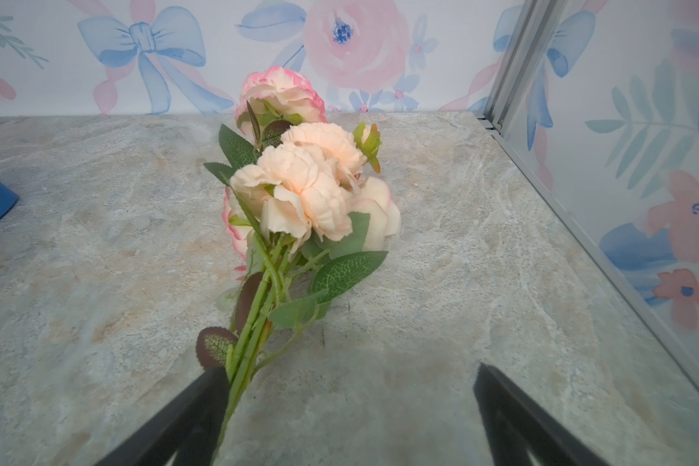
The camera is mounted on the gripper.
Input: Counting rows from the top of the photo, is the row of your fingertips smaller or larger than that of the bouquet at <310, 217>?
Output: larger
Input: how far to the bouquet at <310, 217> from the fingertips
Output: 8.9 cm
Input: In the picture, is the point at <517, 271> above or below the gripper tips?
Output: above
